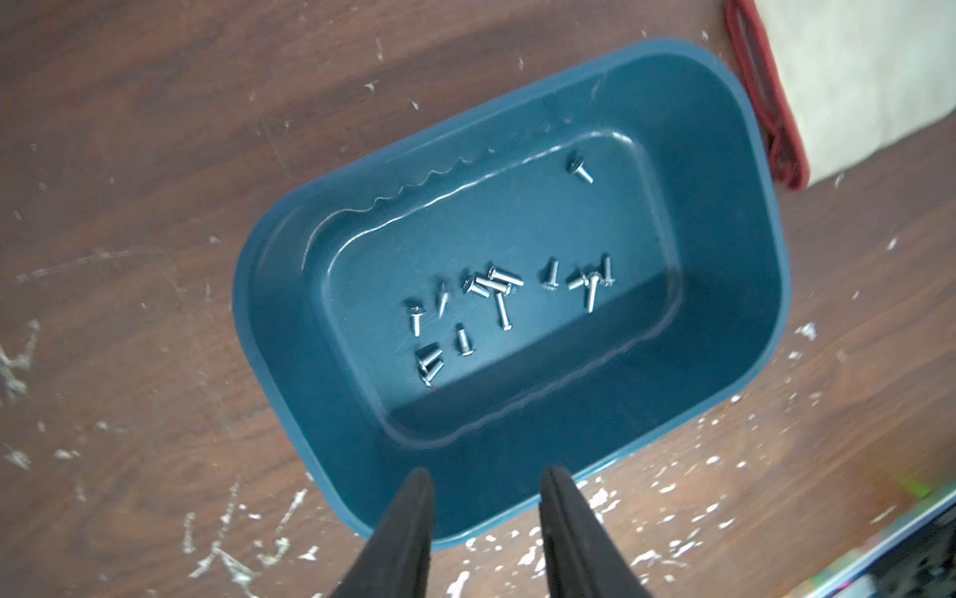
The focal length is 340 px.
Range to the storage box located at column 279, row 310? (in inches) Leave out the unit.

6.3

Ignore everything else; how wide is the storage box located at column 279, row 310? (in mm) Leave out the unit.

161

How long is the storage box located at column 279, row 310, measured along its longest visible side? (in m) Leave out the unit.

0.242

